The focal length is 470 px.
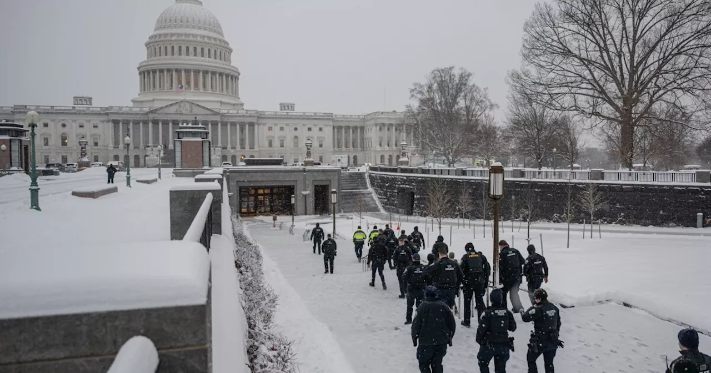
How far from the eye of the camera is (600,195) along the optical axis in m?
31.7

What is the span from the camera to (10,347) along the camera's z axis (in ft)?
7.61

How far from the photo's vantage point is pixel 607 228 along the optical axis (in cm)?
2958

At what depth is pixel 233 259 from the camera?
9039 mm

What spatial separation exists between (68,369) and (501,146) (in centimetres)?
5752

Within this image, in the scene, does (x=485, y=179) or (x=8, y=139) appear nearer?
(x=8, y=139)

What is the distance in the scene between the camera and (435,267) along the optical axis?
1065 cm

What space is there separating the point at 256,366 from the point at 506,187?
109ft

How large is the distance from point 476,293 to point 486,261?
0.84 metres

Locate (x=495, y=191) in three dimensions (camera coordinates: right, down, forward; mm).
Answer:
(3665, 124, 12367)

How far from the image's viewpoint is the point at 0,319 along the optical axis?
2.28 metres

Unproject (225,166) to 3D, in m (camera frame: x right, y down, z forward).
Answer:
(-14.88, -2.26, 54.09)

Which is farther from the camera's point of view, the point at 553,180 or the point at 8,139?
the point at 553,180

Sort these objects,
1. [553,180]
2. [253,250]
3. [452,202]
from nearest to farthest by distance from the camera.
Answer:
[253,250] → [553,180] → [452,202]

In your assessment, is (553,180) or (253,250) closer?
(253,250)

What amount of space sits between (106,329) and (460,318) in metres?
11.2

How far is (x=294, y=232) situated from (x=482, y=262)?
23.7 meters

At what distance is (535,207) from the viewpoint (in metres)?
35.1

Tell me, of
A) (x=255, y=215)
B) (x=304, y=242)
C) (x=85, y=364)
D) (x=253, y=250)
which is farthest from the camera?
(x=255, y=215)

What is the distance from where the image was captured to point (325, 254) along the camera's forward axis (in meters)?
18.1

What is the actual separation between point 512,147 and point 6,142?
54.4m

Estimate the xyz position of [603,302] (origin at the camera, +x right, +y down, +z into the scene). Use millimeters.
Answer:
(7004, 3271, 13312)

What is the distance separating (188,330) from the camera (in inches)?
98.8
